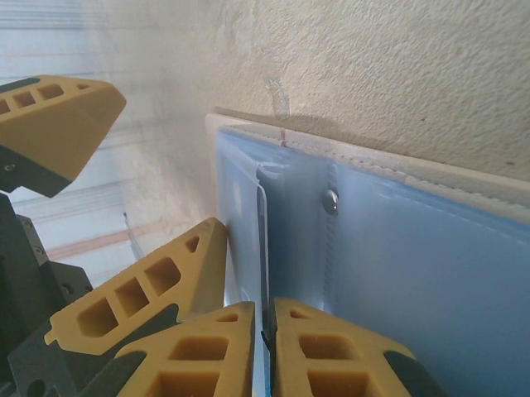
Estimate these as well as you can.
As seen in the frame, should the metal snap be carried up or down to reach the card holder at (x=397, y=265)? Down
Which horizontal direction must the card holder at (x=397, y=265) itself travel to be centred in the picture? Left
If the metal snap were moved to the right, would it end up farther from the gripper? Yes
